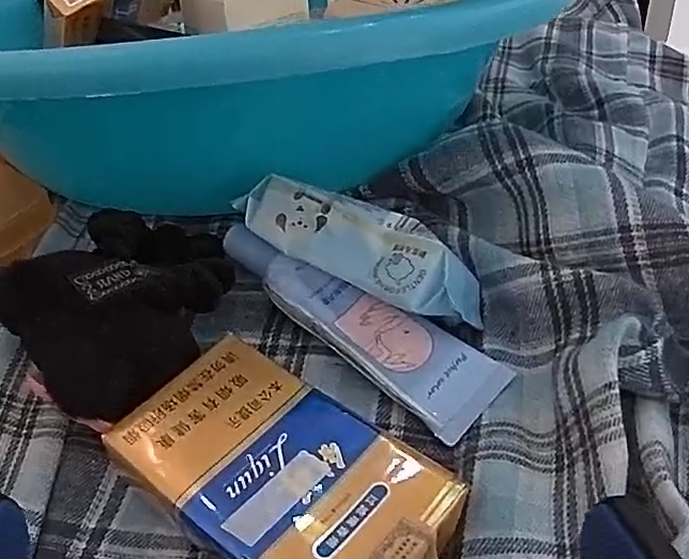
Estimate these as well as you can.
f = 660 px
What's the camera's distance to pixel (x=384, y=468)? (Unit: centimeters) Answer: Roughly 16.5 centimeters.
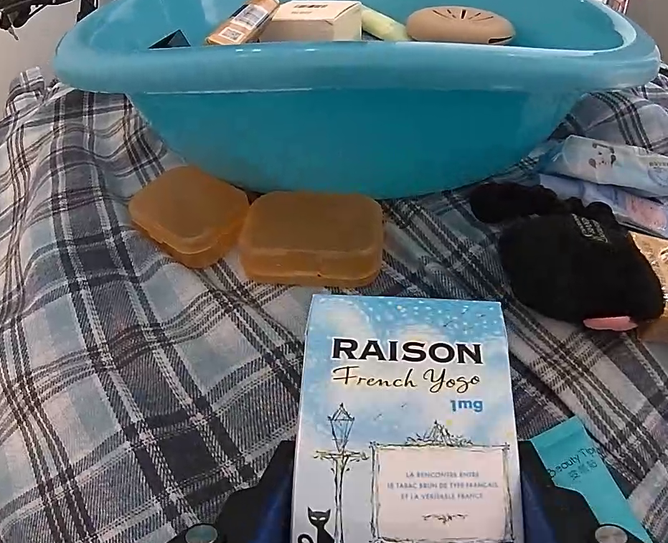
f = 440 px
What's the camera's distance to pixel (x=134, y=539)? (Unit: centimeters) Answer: Roughly 11.0 centimeters.
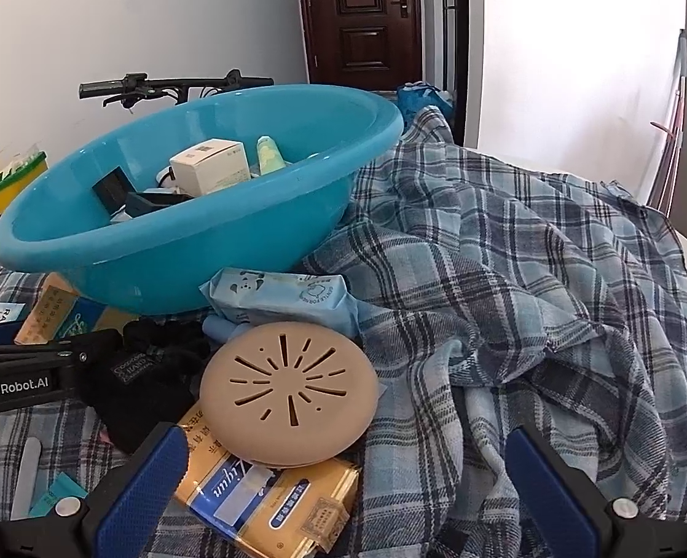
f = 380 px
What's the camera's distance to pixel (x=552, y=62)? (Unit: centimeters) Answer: Roughly 113.2 centimeters.
